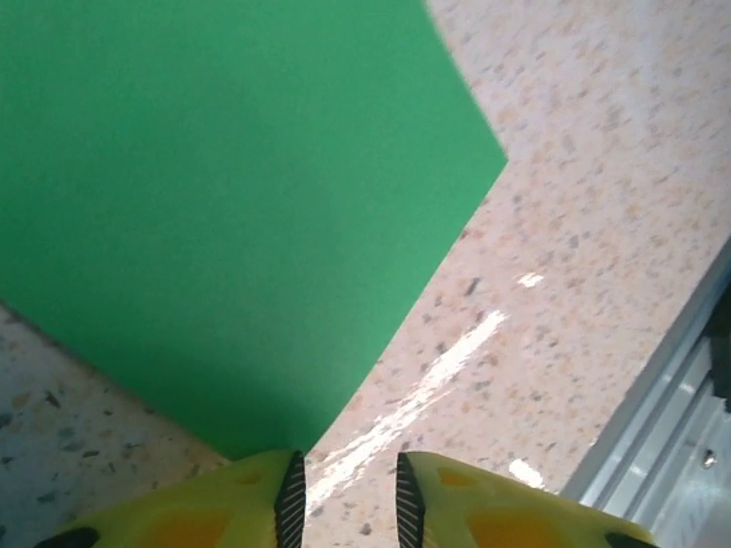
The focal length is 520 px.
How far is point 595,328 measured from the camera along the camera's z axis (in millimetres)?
181

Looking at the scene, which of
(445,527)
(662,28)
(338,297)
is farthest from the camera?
(662,28)

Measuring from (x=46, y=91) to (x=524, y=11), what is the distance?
0.111 metres

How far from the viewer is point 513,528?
6.9 cm

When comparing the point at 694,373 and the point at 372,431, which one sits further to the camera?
the point at 694,373

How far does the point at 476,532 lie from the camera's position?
0.068 m

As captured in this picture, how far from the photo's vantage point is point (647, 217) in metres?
0.193

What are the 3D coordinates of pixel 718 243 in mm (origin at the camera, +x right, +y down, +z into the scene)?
(163, -14, 246)

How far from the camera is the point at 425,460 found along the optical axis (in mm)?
83

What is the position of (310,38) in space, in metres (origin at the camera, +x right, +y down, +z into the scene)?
(-0.010, -0.042, 0.094)

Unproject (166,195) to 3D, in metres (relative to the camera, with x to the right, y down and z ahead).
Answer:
(-0.031, -0.012, 0.081)

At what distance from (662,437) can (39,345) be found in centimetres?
25.5

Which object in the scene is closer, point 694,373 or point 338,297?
point 338,297

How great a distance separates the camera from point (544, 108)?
5.63 inches

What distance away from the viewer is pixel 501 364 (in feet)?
0.485

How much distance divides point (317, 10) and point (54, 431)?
0.083 meters

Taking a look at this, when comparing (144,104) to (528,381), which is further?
(528,381)

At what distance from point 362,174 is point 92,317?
0.186ft

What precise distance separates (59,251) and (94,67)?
0.087 ft

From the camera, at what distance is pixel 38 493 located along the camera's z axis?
0.246 feet

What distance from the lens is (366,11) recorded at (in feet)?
0.330

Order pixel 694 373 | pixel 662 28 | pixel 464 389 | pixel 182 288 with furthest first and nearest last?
1. pixel 694 373
2. pixel 662 28
3. pixel 464 389
4. pixel 182 288
